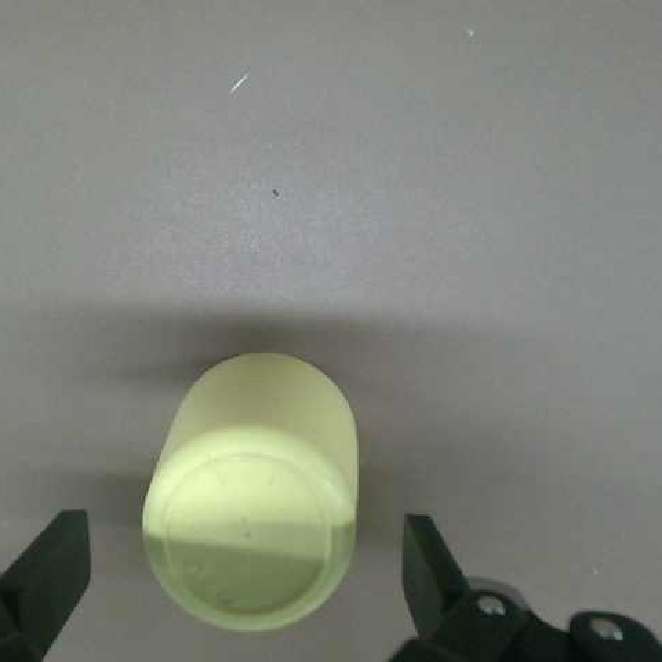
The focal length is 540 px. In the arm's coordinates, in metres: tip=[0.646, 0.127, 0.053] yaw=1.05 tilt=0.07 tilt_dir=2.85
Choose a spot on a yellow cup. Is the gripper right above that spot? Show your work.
Yellow cup: pixel (250, 497)
Going straight down, the gripper lands at: (251, 527)
Error right in the image ≈ 0.002 m
Error up in the image ≈ 0.019 m
Image right, in the arm's axes = (cos(yaw), sin(yaw)) = (cos(1.05), sin(1.05)) = (0.498, 0.867)
Image up, in the arm's axes = (-sin(yaw), cos(yaw)) = (-0.867, 0.498)
Move = error right × image right + error up × image up = 0.002 × (0.498, 0.867) + 0.019 × (-0.867, 0.498) = (-0.015, 0.011) m
Target = tip + move = (0.646, 0.127) + (-0.015, 0.011) = (0.631, 0.138) m
Distance to move = √((-0.015)² + 0.011²) = 0.019 m
Lined up (within 0.02 m)? 0.019 < 0.02, so yes
